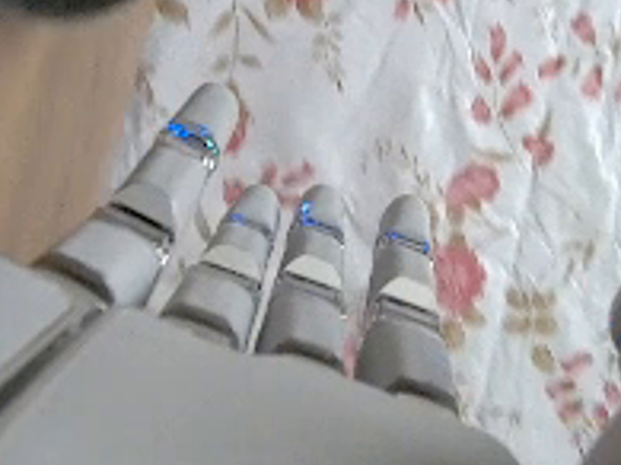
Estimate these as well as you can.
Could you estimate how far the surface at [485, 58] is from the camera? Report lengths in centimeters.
52.3 centimeters
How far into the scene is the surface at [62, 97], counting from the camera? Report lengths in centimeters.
37.2 centimeters
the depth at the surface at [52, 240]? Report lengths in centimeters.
42.3 centimeters
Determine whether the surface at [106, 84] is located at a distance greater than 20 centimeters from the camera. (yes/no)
Yes
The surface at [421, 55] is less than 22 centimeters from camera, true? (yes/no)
No
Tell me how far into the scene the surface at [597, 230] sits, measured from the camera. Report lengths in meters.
0.537 meters
